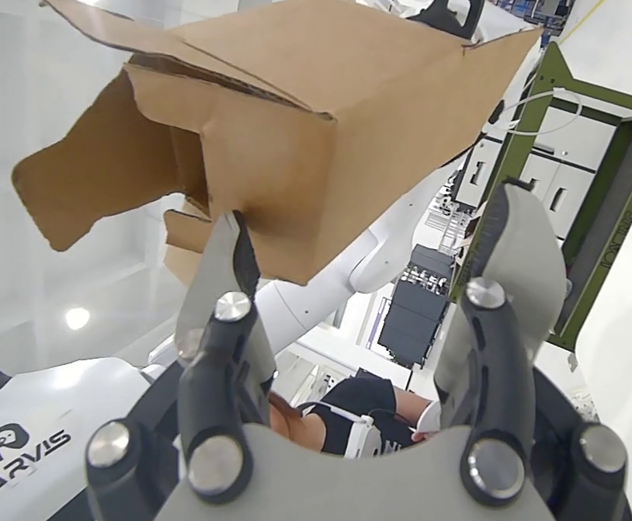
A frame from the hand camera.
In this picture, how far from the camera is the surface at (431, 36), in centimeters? 13.6 cm
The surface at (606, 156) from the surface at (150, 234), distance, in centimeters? 466.1 cm
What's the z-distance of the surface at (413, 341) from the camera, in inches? 170.2 in
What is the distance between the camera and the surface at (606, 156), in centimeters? 92.7 cm
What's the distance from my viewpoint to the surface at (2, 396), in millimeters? 375 mm
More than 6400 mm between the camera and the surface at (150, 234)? no
